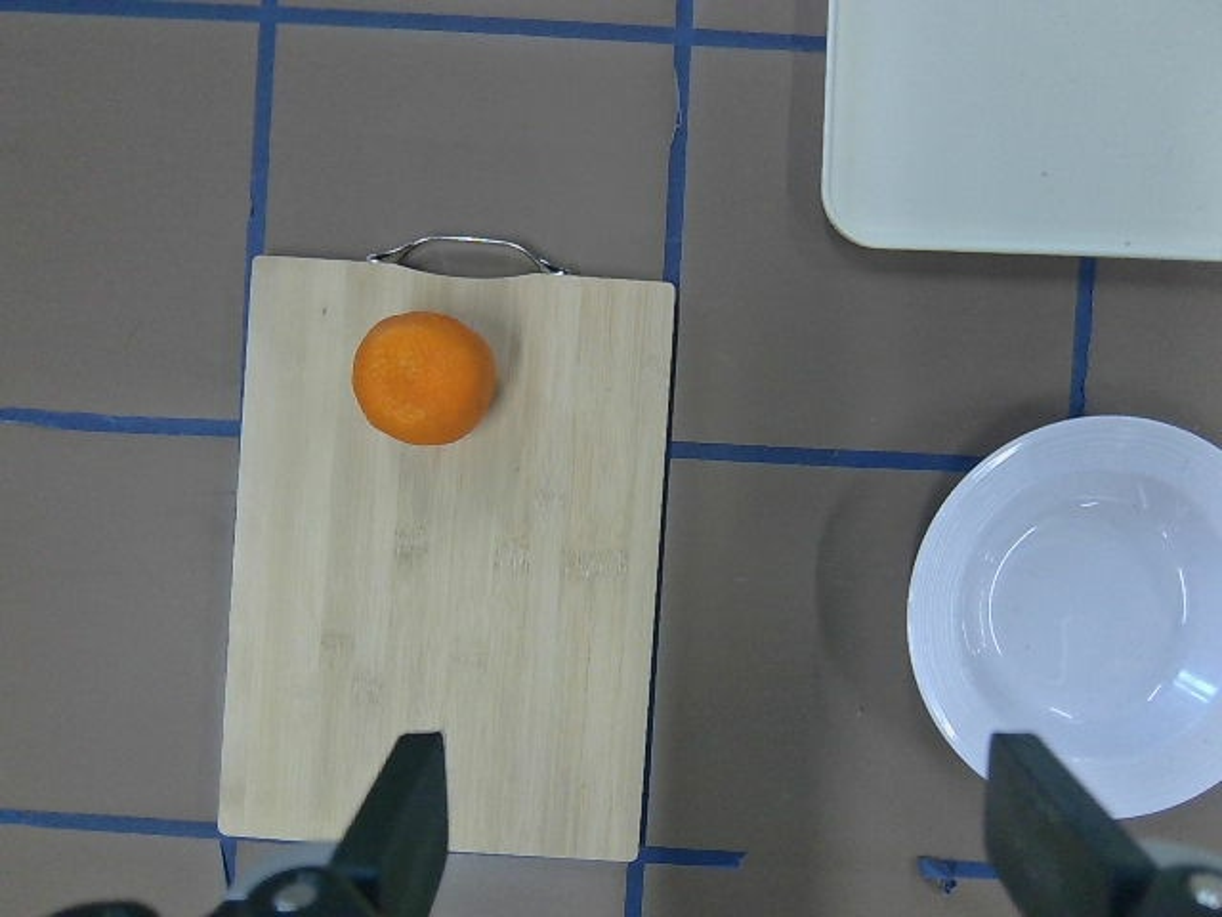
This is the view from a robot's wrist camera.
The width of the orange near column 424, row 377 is 7.4 centimetres.
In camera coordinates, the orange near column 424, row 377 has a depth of 44.2 centimetres.
